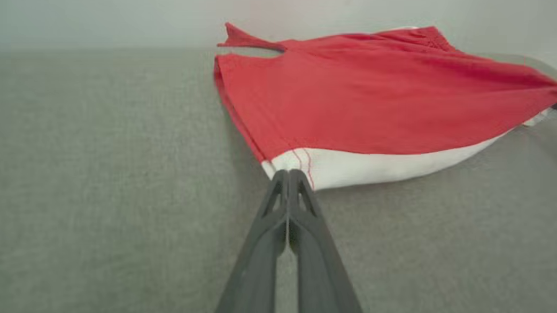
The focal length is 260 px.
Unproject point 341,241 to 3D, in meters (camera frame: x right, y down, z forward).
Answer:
(0.032, 0.044, 0.135)

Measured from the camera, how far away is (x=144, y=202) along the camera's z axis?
0.424 feet

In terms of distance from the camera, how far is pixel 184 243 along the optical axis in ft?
0.397

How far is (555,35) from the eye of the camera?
0.654m

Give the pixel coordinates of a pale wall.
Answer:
(103, 3)

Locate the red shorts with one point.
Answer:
(370, 105)

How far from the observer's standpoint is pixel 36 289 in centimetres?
10.1

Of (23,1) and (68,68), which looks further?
(23,1)

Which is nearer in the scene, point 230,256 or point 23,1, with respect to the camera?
point 230,256

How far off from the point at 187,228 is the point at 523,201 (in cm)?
22.3

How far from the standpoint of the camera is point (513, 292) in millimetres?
137

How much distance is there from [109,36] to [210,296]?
365 mm

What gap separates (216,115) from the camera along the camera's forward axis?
0.175 meters

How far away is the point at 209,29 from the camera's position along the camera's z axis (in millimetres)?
371

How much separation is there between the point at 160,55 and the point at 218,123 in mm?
96

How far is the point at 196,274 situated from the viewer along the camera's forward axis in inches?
4.50

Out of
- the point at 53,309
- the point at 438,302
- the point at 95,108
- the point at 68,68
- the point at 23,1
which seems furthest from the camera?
the point at 23,1

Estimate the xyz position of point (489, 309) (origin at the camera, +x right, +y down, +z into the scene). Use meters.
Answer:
(0.107, 0.078, 0.129)

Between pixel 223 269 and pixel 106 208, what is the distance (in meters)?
0.063
